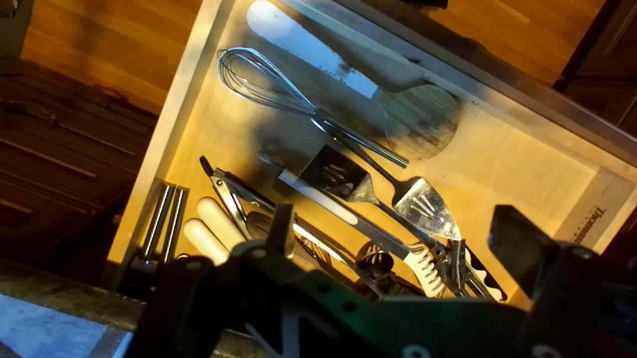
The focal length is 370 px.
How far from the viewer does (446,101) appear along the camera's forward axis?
1.576 ft

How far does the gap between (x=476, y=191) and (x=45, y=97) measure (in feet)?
3.07

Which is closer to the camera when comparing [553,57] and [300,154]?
[300,154]

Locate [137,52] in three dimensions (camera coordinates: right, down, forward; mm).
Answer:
(-561, -390, 1116)

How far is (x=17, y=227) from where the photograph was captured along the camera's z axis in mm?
423

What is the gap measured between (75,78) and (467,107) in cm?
114.9

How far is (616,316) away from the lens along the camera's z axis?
11.3 centimetres

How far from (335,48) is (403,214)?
24.5 cm

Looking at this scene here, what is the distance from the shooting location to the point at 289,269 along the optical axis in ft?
0.35

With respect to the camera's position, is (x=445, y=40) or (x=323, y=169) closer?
(x=445, y=40)

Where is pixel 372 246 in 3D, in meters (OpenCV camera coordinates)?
(0.074, 0.095, 0.524)

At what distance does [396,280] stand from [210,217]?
276 mm

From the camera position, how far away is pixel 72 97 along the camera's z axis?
921 mm

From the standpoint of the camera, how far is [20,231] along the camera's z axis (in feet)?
1.38

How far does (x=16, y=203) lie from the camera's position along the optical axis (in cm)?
46.3

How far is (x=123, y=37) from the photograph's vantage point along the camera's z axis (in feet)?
3.61

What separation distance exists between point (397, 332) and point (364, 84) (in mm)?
421

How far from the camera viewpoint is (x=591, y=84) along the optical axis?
1256 mm

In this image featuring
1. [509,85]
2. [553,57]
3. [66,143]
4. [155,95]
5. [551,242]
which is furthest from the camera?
[553,57]

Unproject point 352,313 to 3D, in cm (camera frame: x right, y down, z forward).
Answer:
(0.7, 3.0, 8.3)

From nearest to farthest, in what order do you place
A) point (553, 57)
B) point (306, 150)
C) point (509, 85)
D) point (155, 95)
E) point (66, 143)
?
point (509, 85), point (306, 150), point (66, 143), point (155, 95), point (553, 57)

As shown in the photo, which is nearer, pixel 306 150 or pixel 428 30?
pixel 428 30

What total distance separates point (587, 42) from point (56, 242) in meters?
1.72
